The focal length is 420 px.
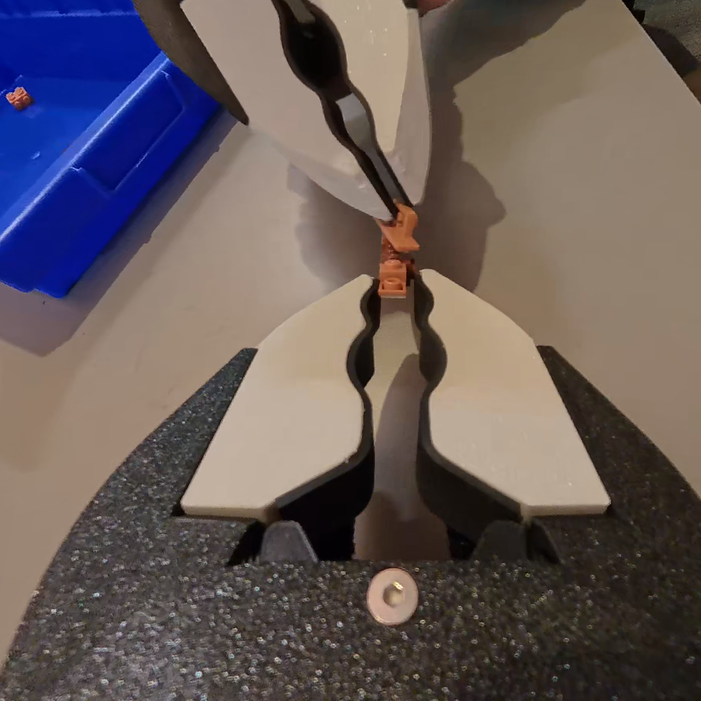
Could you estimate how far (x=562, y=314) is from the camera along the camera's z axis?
6.34 inches

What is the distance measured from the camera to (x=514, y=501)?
6.4 cm

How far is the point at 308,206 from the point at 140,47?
0.213 meters

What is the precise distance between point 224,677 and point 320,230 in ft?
0.653

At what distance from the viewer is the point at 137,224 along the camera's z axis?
0.882 ft

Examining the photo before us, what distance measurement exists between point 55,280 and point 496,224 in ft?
0.771

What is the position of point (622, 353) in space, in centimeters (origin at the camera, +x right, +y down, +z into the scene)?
(10.3, 0.0, 14.8)

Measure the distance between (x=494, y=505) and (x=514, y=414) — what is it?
0.019m

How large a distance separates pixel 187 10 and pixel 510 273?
0.150 meters

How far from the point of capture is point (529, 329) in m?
0.164

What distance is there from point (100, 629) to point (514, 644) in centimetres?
4.8

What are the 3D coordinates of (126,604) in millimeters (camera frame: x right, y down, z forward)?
(-27, 31, 60)

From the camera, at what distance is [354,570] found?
2.18 inches

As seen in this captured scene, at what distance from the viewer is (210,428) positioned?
8.1cm

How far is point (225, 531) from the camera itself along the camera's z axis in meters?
0.066

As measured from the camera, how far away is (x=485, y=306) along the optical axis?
0.105 metres

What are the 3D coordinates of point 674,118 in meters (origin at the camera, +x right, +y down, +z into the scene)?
(0.161, -0.115, 0.180)

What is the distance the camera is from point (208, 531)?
0.066m
